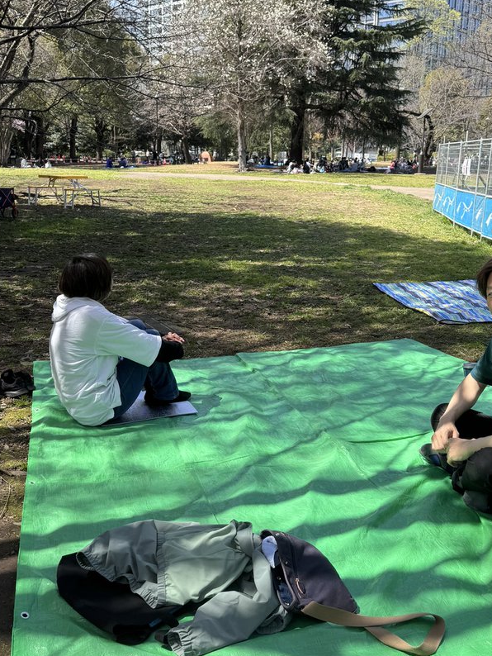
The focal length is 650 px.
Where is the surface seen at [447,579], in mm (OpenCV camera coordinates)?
(798, 997, 2556)

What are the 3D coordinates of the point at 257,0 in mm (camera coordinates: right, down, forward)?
(558, -15943, 31587)

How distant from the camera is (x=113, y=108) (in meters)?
17.7

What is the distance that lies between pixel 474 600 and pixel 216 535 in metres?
1.01

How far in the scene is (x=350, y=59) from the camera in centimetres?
3553

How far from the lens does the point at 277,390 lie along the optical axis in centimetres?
460

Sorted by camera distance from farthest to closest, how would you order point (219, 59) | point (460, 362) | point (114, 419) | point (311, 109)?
point (311, 109) > point (219, 59) > point (460, 362) > point (114, 419)

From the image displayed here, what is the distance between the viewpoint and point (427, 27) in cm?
3575

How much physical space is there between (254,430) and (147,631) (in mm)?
1730

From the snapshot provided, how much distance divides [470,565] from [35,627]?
1.68 metres

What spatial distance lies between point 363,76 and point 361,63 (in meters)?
0.69

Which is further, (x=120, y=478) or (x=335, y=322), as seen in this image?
(x=335, y=322)

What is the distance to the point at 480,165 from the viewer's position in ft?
41.5

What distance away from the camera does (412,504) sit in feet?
10.1

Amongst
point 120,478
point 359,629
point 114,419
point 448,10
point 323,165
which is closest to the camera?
point 359,629

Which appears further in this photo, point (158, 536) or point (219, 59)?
point (219, 59)

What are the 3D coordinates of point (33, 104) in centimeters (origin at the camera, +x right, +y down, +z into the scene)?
(-902, -951, 2817)

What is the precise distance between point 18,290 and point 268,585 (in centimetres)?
625

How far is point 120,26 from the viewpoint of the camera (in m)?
11.2

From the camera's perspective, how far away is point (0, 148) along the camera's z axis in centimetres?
4026

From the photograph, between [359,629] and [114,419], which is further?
[114,419]

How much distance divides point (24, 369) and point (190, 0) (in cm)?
3111

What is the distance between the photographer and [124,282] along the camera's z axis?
27.4ft
